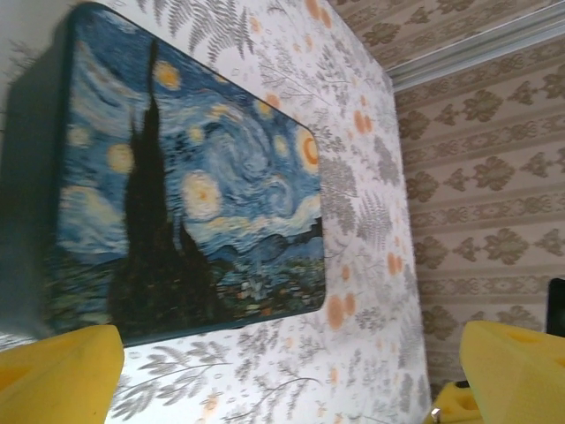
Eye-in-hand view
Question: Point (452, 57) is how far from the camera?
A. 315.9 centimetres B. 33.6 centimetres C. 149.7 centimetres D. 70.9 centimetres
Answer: D. 70.9 centimetres

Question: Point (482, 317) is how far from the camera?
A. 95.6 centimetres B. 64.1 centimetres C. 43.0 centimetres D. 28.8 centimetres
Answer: B. 64.1 centimetres

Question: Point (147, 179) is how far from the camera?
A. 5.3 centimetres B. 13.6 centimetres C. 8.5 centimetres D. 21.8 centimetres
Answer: B. 13.6 centimetres

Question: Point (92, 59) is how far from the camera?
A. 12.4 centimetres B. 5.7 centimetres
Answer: A. 12.4 centimetres

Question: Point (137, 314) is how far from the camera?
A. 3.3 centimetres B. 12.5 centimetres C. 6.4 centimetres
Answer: B. 12.5 centimetres

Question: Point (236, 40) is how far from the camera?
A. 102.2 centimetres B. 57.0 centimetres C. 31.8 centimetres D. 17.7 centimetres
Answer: C. 31.8 centimetres

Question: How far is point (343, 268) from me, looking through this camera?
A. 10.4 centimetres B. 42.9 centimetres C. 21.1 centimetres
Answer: B. 42.9 centimetres

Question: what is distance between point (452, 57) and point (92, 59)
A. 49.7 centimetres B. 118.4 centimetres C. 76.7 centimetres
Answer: C. 76.7 centimetres

